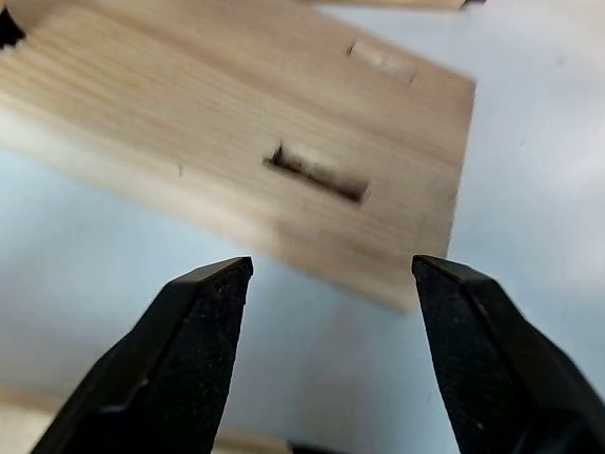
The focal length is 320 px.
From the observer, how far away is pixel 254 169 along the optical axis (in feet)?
0.406

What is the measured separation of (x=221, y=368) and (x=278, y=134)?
0.306 feet

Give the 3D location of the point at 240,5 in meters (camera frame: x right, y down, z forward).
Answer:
(-0.032, -0.118, 0.180)

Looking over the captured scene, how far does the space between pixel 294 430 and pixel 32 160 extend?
143 millimetres

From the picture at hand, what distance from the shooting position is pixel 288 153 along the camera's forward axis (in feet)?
0.437

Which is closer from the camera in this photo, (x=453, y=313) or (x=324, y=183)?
(x=453, y=313)

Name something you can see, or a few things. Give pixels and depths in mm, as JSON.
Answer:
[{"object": "seat board", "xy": [219, 97], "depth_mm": 141}]

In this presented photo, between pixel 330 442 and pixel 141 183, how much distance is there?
11.1 cm

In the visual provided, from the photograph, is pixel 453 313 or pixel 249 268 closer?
pixel 453 313

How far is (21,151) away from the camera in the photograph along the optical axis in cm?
13.4

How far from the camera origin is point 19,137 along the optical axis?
0.130m

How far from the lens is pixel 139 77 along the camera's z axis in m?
0.138

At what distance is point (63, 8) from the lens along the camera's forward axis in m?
0.151

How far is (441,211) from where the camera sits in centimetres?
12.8

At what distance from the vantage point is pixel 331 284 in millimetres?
127

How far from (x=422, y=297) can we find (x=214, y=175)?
0.271ft

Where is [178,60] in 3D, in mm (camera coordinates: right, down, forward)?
(-54, -73, 148)

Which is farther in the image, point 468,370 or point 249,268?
point 249,268
